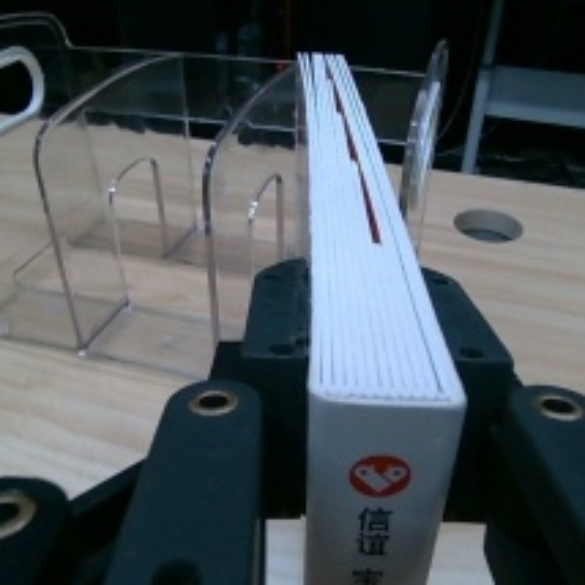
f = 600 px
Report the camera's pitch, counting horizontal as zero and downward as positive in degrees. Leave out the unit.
36

